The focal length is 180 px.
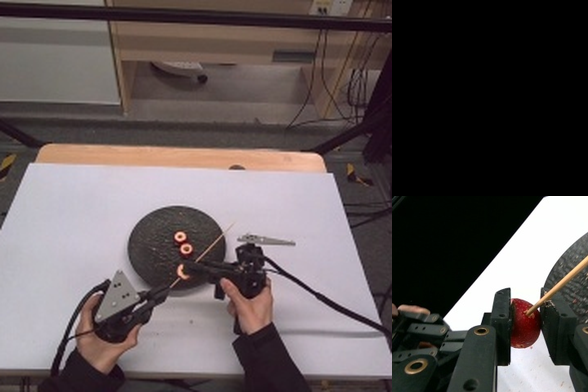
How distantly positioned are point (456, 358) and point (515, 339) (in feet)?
0.147

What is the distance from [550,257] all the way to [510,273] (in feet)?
0.357

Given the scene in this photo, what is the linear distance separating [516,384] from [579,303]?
0.406 feet

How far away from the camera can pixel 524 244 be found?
0.457 metres

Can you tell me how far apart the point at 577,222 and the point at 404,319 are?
332mm

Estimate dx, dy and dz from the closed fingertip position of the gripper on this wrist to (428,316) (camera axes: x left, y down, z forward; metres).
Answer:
(0.087, 0.017, 0.085)

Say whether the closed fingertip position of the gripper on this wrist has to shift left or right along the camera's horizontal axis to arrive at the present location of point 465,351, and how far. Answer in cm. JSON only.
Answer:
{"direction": "left", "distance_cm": 3.1}

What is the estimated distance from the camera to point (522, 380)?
0.210 metres

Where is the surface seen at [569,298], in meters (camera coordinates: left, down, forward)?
(-0.100, 0.006, 0.212)

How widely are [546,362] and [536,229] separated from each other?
1.208ft

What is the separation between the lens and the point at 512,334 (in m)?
0.102

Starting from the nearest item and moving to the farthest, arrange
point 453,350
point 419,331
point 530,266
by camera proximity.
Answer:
point 453,350
point 419,331
point 530,266

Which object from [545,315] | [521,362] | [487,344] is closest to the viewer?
[487,344]

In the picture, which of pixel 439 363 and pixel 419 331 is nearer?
pixel 439 363

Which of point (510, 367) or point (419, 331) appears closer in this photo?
point (419, 331)

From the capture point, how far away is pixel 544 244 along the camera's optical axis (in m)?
0.375

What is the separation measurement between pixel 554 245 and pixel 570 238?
0.111 feet

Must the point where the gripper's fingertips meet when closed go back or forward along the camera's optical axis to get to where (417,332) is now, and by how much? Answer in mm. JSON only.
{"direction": "forward", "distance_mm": 75}

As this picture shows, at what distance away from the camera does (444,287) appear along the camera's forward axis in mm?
956

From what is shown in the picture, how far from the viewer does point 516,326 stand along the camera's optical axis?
0.100 m

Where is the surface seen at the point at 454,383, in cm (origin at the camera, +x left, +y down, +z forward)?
(0.9, 2.4, 4.8)

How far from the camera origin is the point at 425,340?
19.2 centimetres

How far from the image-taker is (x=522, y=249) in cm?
44.9

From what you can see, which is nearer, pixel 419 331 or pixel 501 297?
pixel 501 297

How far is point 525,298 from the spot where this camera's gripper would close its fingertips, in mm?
200

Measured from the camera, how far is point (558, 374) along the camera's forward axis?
0.179 m

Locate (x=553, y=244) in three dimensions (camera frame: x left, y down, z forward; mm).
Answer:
(-128, -100, 345)
